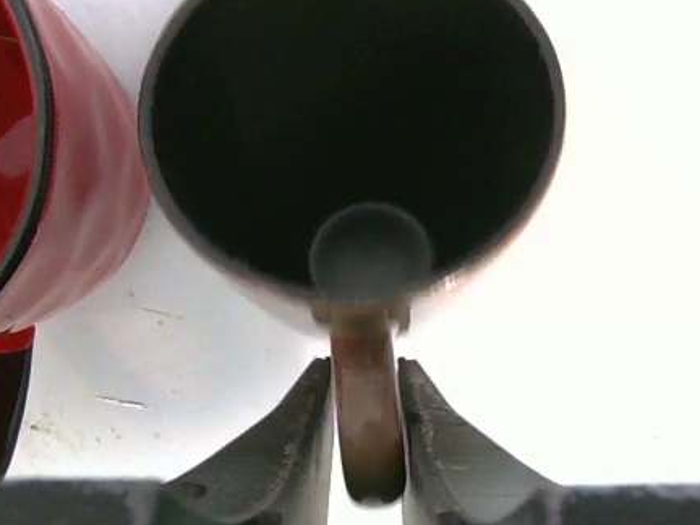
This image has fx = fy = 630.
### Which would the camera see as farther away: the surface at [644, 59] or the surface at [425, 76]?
the surface at [644, 59]

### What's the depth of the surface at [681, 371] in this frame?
It's roughly 20 cm from the lens.

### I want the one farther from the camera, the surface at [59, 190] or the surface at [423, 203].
It's the surface at [423, 203].

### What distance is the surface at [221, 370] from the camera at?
The camera is 19 cm from the surface at [221, 370].

